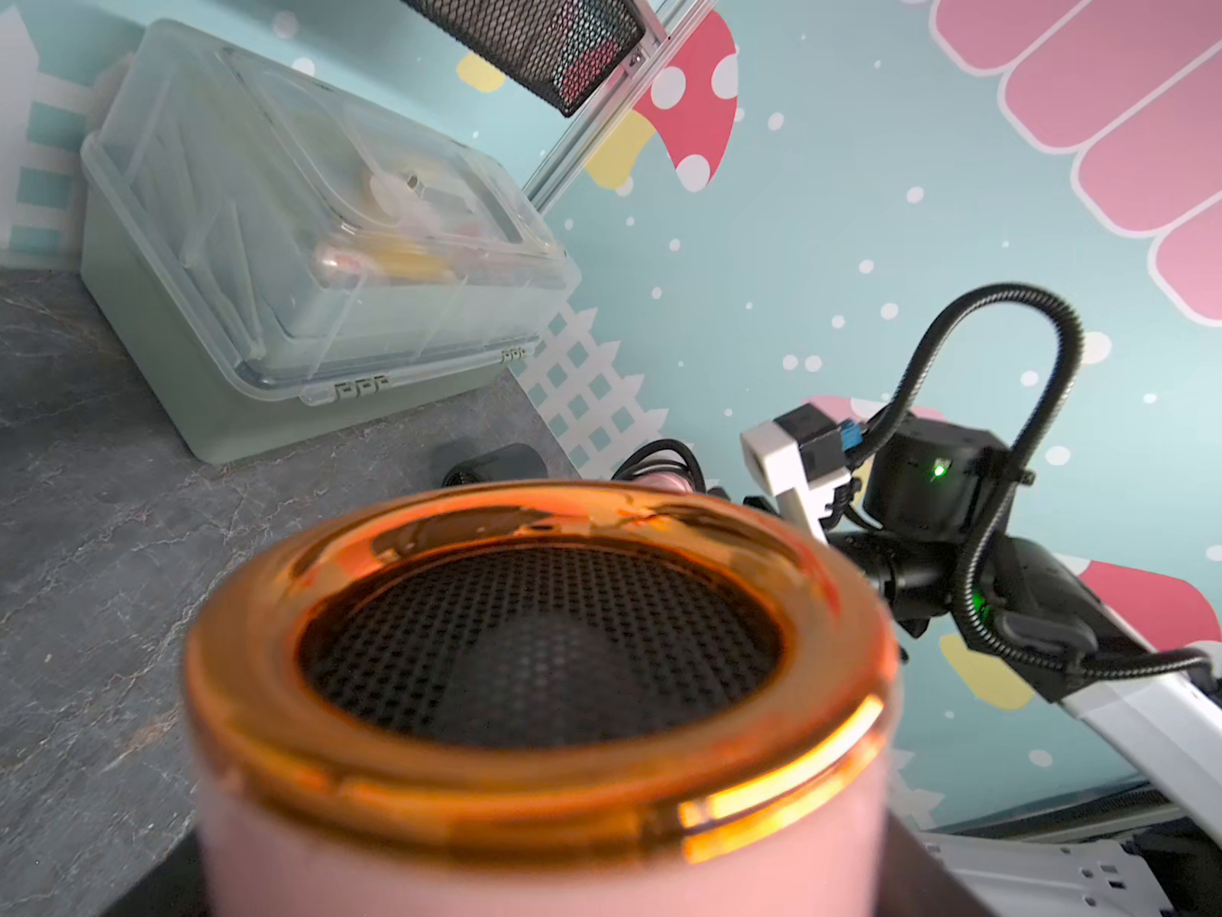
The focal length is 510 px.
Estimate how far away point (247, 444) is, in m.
0.392
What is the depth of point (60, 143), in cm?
37.5
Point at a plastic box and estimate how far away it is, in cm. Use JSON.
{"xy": [321, 262], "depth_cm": 30.4}
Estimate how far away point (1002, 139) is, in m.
0.540
